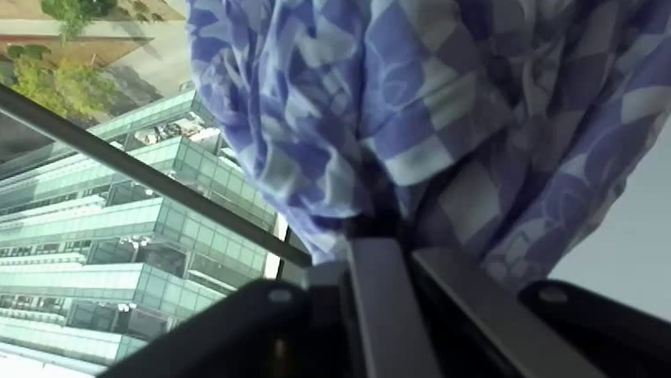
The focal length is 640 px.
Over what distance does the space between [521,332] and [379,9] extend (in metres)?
0.07

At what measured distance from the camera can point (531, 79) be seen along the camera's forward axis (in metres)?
0.15

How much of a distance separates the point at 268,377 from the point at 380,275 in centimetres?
2.9

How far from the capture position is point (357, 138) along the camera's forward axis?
0.475ft

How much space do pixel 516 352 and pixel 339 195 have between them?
0.181 feet

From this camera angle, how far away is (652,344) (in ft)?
0.38

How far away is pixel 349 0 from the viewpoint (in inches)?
5.50

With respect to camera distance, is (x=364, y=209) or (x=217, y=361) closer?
(x=217, y=361)

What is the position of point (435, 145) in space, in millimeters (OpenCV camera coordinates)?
(20, -9, 137)

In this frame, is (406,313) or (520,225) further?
(520,225)

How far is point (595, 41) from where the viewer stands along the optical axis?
151mm

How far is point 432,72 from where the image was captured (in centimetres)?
13.5

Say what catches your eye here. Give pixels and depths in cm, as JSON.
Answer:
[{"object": "purple-and-white checked cloth", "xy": [435, 36], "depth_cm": 13.5}]

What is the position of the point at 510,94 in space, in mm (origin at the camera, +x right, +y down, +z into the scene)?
(38, -21, 146)

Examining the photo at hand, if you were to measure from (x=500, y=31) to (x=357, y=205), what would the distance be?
0.161 ft

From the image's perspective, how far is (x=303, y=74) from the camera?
144 millimetres

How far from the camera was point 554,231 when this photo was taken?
14.8 cm
